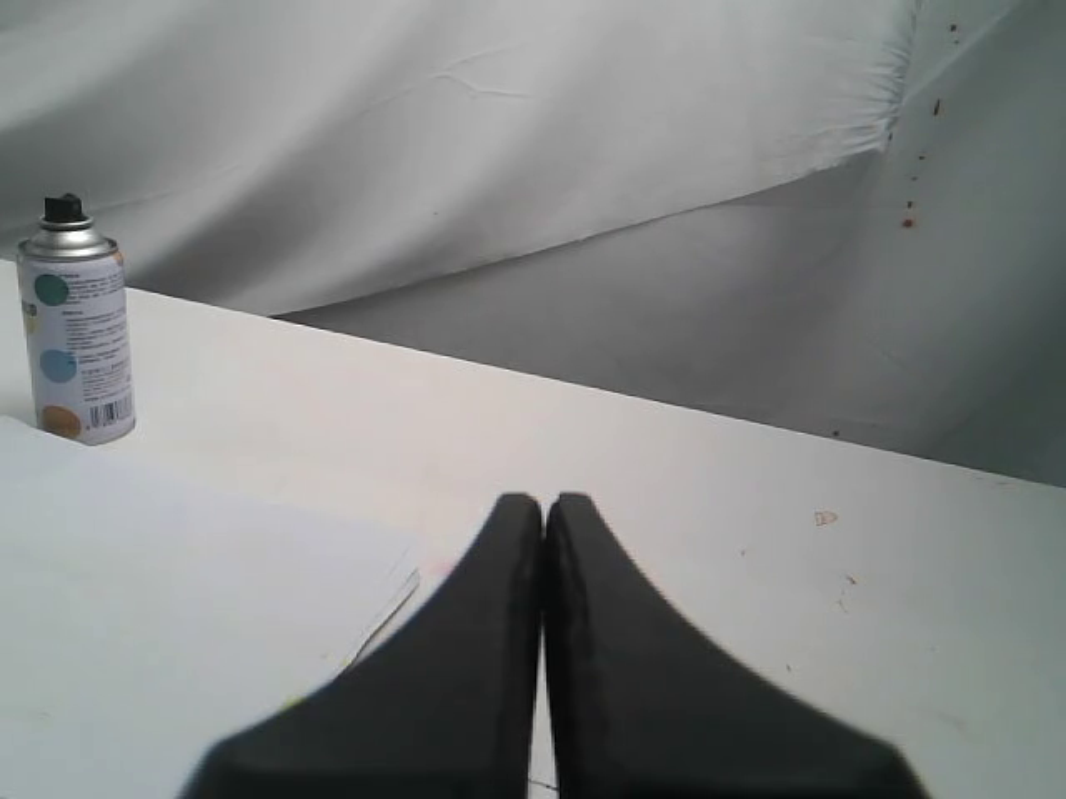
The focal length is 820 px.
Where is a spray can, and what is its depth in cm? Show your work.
Location: (74, 325)
Edges: (61, 195), (92, 443)
Size in pixels = sqrt((92 - 61)**2 + (443 - 195)**2) = 250 px
Physical size ~ 17.2 cm
Depth = focal length * physical size / size in pixels = 820 * 17.2 / 250 = 56.4 cm
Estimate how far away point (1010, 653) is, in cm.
46.8
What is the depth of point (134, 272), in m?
1.10
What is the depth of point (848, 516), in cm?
59.1
